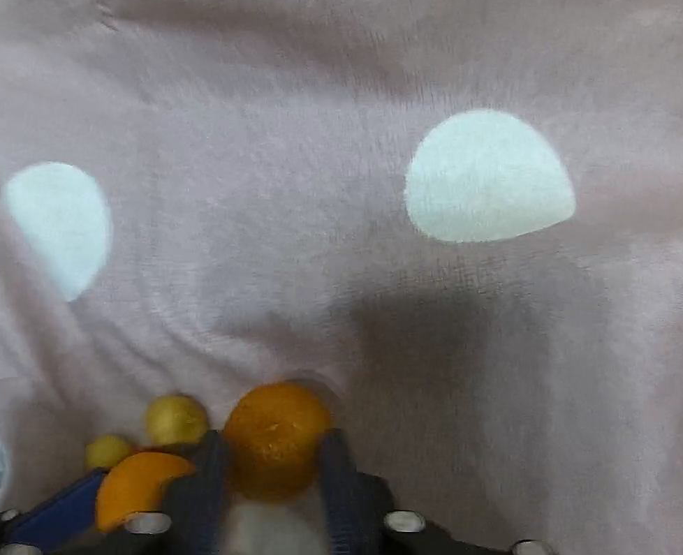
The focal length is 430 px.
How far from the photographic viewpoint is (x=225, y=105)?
184 mm

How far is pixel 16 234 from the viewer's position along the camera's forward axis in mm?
192

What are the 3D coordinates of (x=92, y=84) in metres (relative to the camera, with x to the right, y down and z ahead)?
(-0.122, -0.105, 0.179)

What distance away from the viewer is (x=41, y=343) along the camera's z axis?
0.185 metres

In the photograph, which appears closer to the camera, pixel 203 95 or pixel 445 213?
pixel 445 213

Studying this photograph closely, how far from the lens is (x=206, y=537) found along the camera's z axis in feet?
0.225

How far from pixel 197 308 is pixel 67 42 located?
165mm

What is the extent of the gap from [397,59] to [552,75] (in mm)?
68

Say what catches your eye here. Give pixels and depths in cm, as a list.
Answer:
- larger orange [141, 488]: 10.1 cm

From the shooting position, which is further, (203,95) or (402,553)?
(203,95)

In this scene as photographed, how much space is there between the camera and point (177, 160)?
0.605 ft

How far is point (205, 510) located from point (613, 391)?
0.374 feet

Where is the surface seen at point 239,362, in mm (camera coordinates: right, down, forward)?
(-43, 36, 175)

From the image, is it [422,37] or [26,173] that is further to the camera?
[26,173]

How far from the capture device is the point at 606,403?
105 millimetres

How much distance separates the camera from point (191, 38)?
0.171m

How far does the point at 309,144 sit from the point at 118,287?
0.114 metres

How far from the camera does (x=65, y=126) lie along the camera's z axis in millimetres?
181
